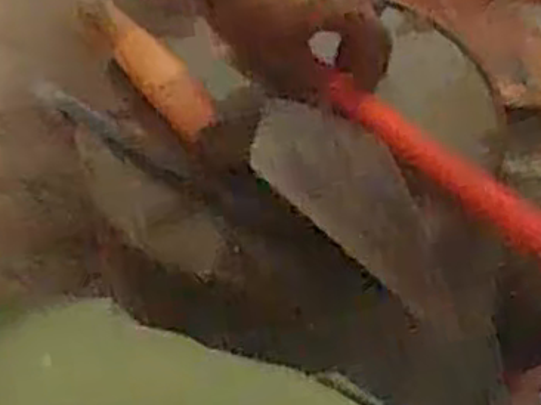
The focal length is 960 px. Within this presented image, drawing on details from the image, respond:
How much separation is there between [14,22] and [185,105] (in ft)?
2.493

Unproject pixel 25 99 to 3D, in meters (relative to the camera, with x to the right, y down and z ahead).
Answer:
(-0.288, -0.121, 1.174)

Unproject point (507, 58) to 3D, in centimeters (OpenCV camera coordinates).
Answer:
(20.7, -12.6, 82.9)

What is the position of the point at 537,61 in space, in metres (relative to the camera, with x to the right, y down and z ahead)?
(0.233, -0.124, 0.827)

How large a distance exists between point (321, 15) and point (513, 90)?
0.304m

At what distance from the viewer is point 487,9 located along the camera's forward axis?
0.842m

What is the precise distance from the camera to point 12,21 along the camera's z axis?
127.8 cm

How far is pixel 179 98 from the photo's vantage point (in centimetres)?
59.1

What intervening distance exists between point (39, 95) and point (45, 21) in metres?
0.148

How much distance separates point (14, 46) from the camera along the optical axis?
1.265 meters

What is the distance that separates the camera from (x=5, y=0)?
4.170ft

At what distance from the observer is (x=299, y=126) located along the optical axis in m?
0.539

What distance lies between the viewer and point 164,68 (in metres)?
0.596

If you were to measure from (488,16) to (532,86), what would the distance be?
0.246 feet

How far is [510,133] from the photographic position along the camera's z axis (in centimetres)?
81.8

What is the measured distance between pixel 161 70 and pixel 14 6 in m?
0.747

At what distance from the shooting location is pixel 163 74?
1.952ft

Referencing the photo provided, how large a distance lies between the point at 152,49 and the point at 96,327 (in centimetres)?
23.9
